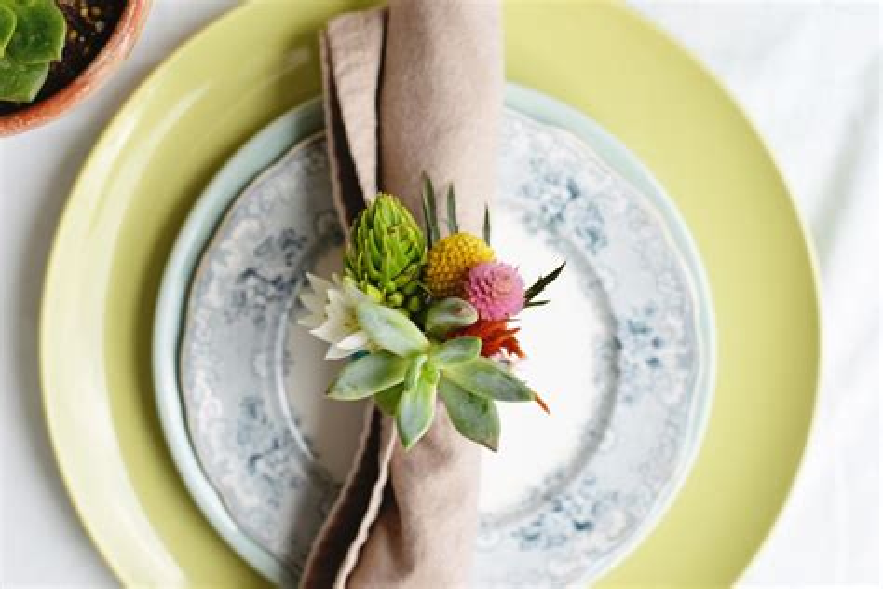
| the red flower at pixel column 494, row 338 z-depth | 61.7 cm. |
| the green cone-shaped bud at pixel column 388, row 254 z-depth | 61.6 cm. |
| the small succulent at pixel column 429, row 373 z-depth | 60.7 cm. |
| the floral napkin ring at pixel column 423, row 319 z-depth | 63.4 cm. |
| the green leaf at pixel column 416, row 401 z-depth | 60.4 cm. |
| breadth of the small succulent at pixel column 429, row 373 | 6.3 cm. |
